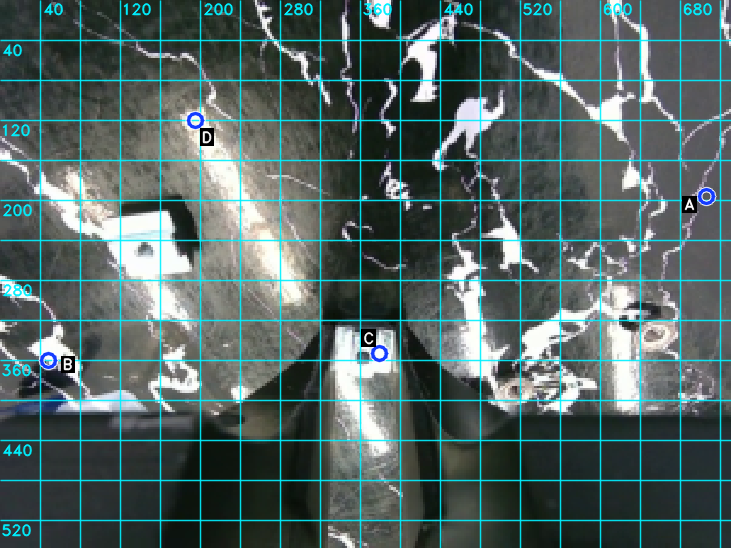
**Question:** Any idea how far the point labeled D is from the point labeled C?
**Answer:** ~8.7 cm.

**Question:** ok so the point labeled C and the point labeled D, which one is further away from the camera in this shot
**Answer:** The point labeled C.

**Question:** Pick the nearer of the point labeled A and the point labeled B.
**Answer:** The point labeled A.

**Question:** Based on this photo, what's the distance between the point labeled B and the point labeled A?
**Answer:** ~21.8 cm.

